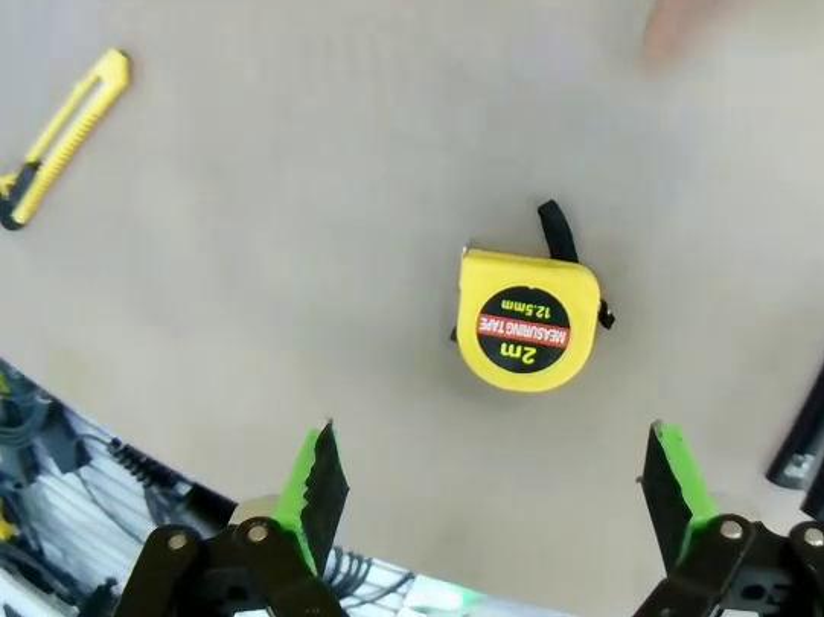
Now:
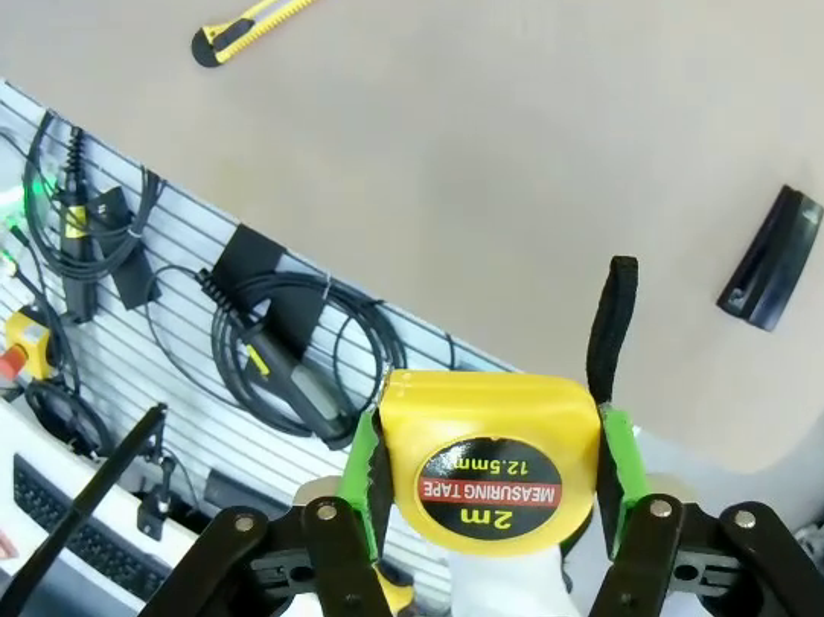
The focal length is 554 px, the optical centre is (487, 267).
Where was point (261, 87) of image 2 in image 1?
[69, 250]
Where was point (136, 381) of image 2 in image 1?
[93, 541]
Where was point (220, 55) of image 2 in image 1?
[17, 215]
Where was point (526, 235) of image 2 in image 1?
[452, 429]
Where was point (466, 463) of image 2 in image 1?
moved
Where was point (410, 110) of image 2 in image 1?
[243, 264]
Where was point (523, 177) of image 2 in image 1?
[430, 347]
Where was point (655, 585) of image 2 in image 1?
on the gripper
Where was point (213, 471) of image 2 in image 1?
out of view
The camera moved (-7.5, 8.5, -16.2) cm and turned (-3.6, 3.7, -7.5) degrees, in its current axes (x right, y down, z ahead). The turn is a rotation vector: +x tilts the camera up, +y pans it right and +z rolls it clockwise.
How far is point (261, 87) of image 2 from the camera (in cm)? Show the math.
Match in image 1: (69, 250)
Lens distortion: too large to triangulate
Estimated depth ≈ 40.2 cm
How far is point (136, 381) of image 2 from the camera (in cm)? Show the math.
Match in image 1: (93, 541)
Lens distortion: too large to triangulate
Estimated depth ≈ 65.1 cm
